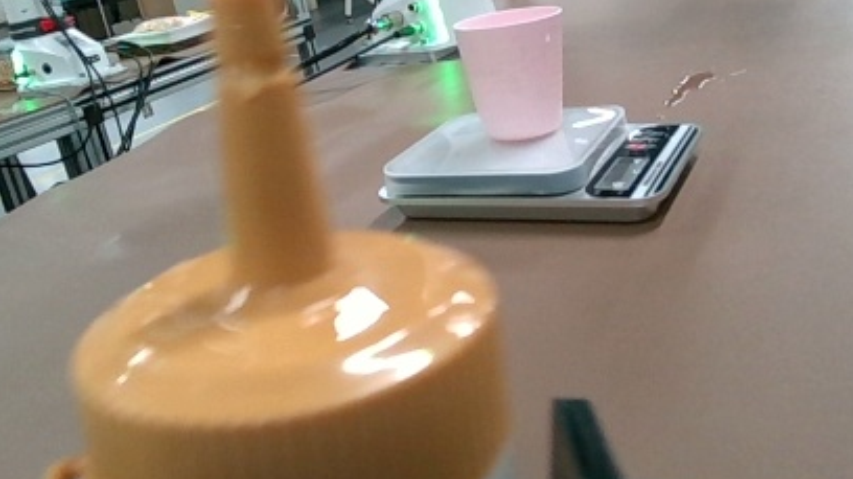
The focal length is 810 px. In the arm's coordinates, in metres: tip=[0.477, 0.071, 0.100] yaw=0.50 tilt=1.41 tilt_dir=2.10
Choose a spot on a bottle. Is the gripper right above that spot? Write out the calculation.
Bottle: pixel (295, 467)
Going straight down, the gripper lands: below the picture
Error right in the picture: about 0.003 m
Error up in the picture: about -0.065 m (measured in the arm's xy plane; from this camera angle, the point appears above the landing spot)
Picture right, in the arm's axes = (cos(yaw), sin(yaw)) = (cos(0.50), sin(0.50)) = (0.878, 0.479)
Picture up, in the arm's axes = (-sin(yaw), cos(yaw)) = (-0.479, 0.878)
Move = error right * picture right + error up * picture up = 0.003 * (0.878, 0.479) + (-0.065) * (-0.479, 0.878) = (0.034, -0.056) m
New position = tip + move = (0.477, 0.071) + (0.034, -0.056) = (0.511, 0.015) m
Length of the move = sqrt(0.034^2 + (-0.056)^2) = 0.066 m
Lined up (within 0.02 m)? 0.066 >= 0.02, so no
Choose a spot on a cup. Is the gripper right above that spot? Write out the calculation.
Cup: pixel (509, 47)
Going straight down, the gripper lands: below the picture
Error right in the picture: about 0.067 m
Error up in the picture: about 0.390 m
Picture right, in the arm's axes = (cos(yaw), sin(yaw)) = (cos(0.50), sin(0.50)) = (0.878, 0.479)
Picture up, in the arm's axes = (-sin(yaw), cos(yaw)) = (-0.479, 0.878)
Move = error right * picture right + error up * picture up = 0.067 * (0.878, 0.479) + 0.390 * (-0.479, 0.878) = (-0.128, 0.375) m
New position = tip + move = (0.477, 0.071) + (-0.128, 0.375) = (0.349, 0.446) m
Length of the move = sqrt((-0.128)^2 + 0.375^2) = 0.396 m
Lined up (within 0.02 m)? 0.396 >= 0.02, so no
